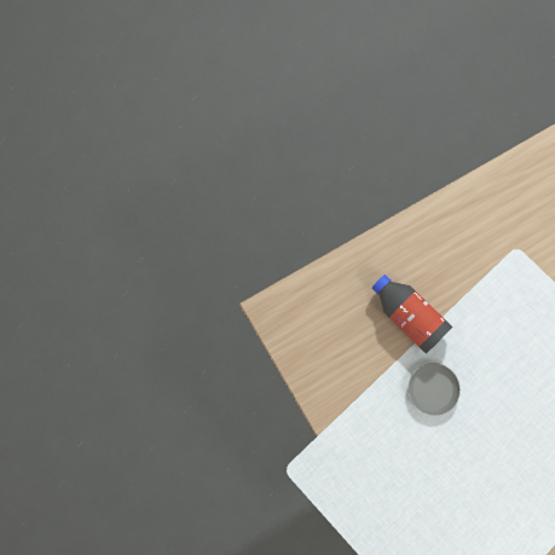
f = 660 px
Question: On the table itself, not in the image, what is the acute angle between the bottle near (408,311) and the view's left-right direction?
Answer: 46 deg

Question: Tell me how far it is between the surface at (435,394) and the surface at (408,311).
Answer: 14 centimeters

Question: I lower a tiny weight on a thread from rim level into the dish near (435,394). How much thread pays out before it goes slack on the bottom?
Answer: 1 centimeter

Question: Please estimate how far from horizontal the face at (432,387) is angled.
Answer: 0 deg

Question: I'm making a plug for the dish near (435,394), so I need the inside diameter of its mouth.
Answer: 8 centimeters

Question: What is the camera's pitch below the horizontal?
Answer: 75 deg

